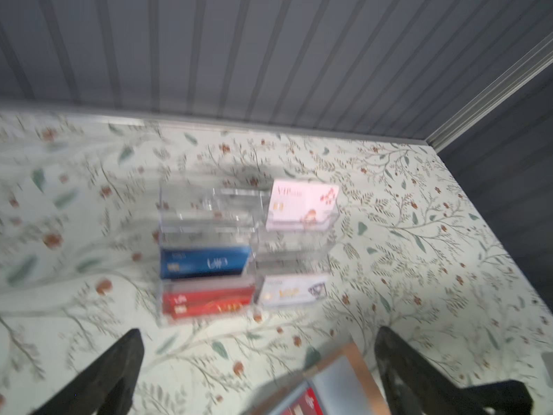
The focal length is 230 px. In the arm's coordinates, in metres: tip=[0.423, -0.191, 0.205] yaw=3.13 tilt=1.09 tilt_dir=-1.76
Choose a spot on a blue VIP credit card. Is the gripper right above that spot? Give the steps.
Blue VIP credit card: pixel (216, 261)
Where the gripper would land: (196, 365)
Error right in the image ≈ 0.002 m
Error up in the image ≈ 0.083 m
Image right, in the arm's axes = (cos(yaw), sin(yaw)) = (cos(3.13), sin(3.13)) = (-1.000, 0.012)
Image up, in the arm's axes = (-sin(yaw), cos(yaw)) = (-0.012, -1.000)
Move = error right * image right + error up * image up = 0.002 * (-1.000, 0.012) + 0.083 * (-0.012, -1.000) = (-0.003, -0.083) m
Goal = tip + move = (0.423, -0.191) + (-0.003, -0.083) = (0.420, -0.274) m
Length of the move = sqrt((-0.003)^2 + (-0.083)^2) = 0.083 m
Lined up (within 0.02 m)? 0.083 >= 0.02, so no
